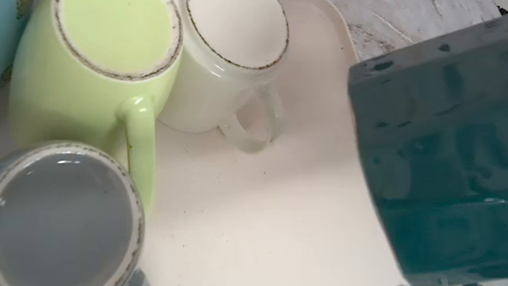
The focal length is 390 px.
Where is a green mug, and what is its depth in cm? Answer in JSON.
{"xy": [100, 47], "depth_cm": 15.7}
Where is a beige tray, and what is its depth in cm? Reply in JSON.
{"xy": [268, 261], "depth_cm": 26.8}
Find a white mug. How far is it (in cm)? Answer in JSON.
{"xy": [232, 15], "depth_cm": 22.8}
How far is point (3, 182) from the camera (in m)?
0.126
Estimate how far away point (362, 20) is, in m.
0.426
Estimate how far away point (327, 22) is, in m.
0.391
